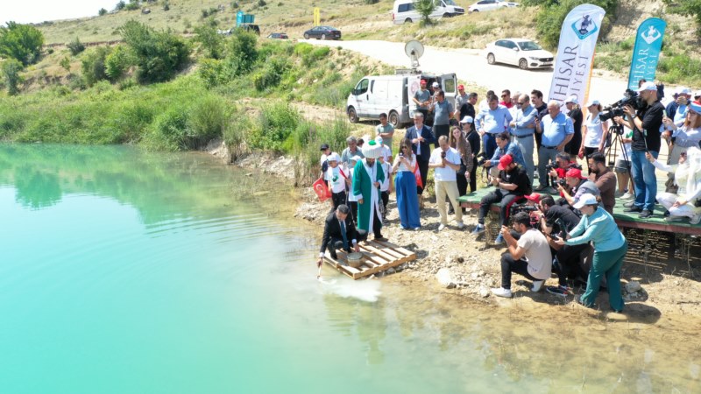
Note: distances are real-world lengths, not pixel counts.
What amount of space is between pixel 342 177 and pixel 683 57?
61.1ft

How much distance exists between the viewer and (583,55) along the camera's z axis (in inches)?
436

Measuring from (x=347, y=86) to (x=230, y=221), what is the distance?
528 inches

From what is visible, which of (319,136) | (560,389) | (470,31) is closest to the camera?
(560,389)

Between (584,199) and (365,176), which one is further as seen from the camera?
(365,176)

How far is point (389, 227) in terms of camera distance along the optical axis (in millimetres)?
10602

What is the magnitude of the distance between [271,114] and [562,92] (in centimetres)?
1103

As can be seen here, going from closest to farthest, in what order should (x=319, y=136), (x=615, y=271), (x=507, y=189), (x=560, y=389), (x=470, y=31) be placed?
(x=560, y=389) < (x=615, y=271) < (x=507, y=189) < (x=319, y=136) < (x=470, y=31)

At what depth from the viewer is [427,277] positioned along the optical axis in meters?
8.69

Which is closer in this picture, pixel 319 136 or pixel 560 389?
pixel 560 389

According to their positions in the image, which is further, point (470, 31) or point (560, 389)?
point (470, 31)

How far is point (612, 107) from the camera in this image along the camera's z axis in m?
8.31

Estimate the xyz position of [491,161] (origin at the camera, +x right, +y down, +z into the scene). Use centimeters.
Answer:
(242, -61, 909)

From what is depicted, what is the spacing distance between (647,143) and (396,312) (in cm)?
444

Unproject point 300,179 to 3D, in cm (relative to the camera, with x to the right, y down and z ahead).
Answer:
(-145, -50, 1545)

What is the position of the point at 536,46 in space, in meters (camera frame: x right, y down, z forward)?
(8.75, -7.06, 24.80)

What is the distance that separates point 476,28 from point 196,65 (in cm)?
2012

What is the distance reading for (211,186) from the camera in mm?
16672

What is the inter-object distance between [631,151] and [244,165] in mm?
14032

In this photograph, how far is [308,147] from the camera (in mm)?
15164

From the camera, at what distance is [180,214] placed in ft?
44.8

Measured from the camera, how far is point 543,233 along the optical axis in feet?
24.9

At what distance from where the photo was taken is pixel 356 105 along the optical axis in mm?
19578
